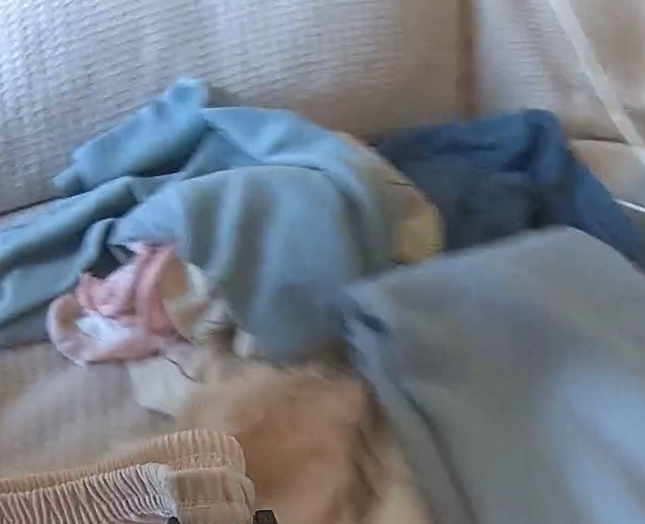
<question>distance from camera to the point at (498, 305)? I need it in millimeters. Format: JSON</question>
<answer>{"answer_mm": 248}</answer>
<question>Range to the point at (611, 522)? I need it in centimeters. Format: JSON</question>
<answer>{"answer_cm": 18.1}</answer>
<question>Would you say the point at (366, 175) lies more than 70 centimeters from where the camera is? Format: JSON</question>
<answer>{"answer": false}</answer>
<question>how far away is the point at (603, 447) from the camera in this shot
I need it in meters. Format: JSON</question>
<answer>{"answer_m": 0.201}</answer>
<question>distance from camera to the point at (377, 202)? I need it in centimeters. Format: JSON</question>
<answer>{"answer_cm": 28.8}</answer>
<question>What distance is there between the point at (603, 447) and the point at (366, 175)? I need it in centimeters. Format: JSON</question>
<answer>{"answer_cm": 16.8}</answer>
